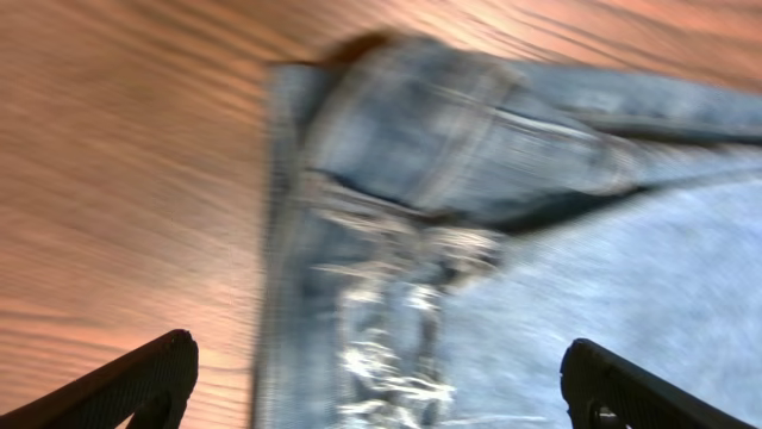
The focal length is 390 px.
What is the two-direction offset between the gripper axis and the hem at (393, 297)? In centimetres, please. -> right by 0.7 cm, then down by 5.9 cm
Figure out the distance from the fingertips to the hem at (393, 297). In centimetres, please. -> roughly 11.4 cm
